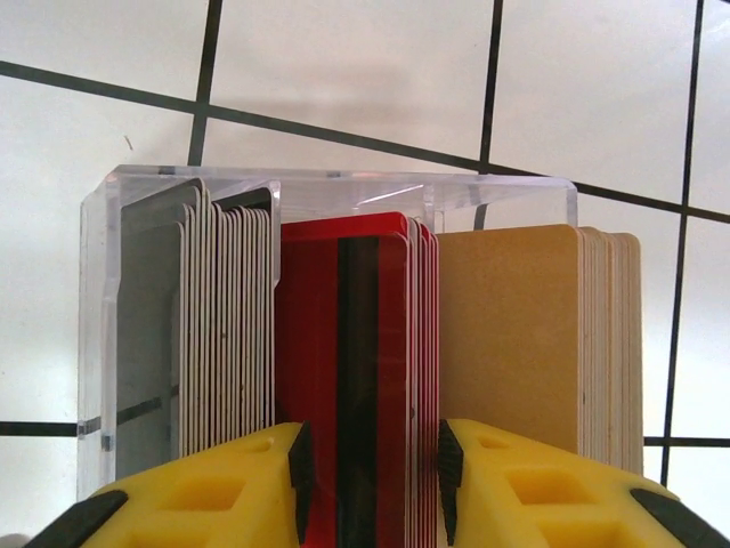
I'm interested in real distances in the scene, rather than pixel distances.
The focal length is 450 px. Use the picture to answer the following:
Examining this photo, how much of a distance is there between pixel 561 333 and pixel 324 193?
3.61 inches

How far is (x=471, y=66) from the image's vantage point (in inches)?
6.53

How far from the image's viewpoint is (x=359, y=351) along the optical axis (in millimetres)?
86

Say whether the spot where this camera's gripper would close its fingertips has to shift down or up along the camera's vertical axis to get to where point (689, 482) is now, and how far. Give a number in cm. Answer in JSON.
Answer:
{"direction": "down", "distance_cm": 5.3}

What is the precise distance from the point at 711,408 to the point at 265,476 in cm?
21.3

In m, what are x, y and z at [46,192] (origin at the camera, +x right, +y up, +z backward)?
(-0.091, 0.025, -0.128)

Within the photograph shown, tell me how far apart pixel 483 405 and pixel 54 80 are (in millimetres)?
145

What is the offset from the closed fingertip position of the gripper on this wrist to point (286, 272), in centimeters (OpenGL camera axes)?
(-1.8, 3.6, -0.2)

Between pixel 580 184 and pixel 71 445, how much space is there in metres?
0.198

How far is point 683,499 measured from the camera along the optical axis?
0.192 metres

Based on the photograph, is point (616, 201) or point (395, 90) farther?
point (616, 201)

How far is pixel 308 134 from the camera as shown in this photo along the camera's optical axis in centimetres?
14.9

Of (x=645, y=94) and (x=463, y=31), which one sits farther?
(x=645, y=94)

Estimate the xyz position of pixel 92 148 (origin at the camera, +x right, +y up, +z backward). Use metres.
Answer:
(-0.080, 0.038, -0.131)

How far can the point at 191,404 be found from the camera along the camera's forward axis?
83 mm

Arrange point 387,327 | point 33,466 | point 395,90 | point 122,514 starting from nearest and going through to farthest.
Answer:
1. point 122,514
2. point 387,327
3. point 33,466
4. point 395,90

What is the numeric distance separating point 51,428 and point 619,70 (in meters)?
0.241

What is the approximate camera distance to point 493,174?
16.8 centimetres

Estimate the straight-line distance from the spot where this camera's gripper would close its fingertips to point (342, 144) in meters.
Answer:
0.100

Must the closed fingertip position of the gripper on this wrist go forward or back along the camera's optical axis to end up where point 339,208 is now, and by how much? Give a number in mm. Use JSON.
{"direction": "forward", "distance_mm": 58}

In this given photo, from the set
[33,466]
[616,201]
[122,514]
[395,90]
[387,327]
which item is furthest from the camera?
[616,201]

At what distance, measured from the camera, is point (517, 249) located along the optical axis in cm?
8.8

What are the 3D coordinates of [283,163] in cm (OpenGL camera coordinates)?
(-2.6, 3.7, -14.6)

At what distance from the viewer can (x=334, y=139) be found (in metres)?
0.151

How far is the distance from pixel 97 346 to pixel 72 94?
0.074 metres

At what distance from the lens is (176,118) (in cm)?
13.8

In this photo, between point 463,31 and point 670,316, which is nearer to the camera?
point 463,31
